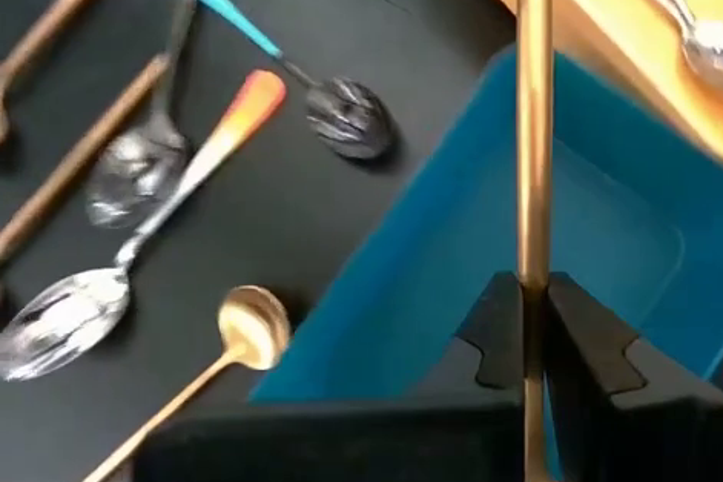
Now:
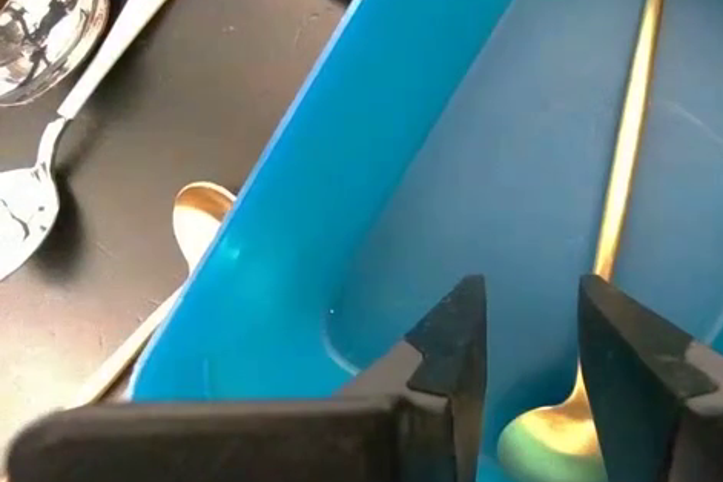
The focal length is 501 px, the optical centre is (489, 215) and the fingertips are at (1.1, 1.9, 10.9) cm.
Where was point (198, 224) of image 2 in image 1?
[243, 317]
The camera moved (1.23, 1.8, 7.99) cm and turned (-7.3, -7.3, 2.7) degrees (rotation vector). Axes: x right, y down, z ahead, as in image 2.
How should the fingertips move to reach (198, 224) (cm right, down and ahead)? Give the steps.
Same point in image 1: (243, 317)
Lens distortion: small
With the camera's turn undone = (243, 317) rotated by (7.3, 7.3, -2.7) degrees = (325, 258)
Disparity in x = 325 - 198 = 127 px
Pixels from centre = 325 - 489 = -164 px
Depth = (focal length × move right - pixels from centre × move ahead) / disparity = (501 × 1.23 - (-164) × 7.99) / 127 = (616.23 - (-1310.36)) / 127 = 1926.59 / 127 = 15.2 cm
Right of the camera = (x - centre x) × depth / focal length = (198 - 489) × 15.2 / 501 = -8.8 cm
Down from the camera = (y - centre y) × depth / focal length = (224 - 215) × 15.2 / 501 = 0.3 cm
Offset = (right, down, depth) - fingertips = (-8.8, 0.3, 15.2) - (1.1, 1.9, 10.9) = (-9.9, -1.6, 4.3) cm
Is that point where the fingertips would close? no
